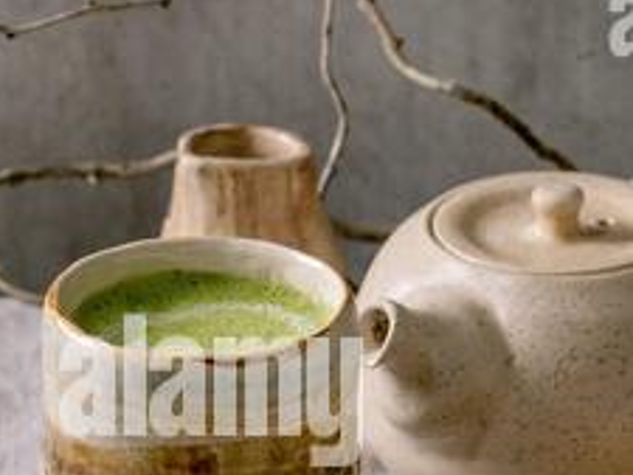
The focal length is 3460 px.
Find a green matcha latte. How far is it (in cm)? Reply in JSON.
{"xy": [203, 307], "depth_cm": 88.9}
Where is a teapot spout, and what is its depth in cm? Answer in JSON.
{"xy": [431, 372], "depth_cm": 93.9}
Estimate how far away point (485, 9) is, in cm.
110.6
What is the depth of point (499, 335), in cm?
94.0
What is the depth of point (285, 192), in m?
1.013
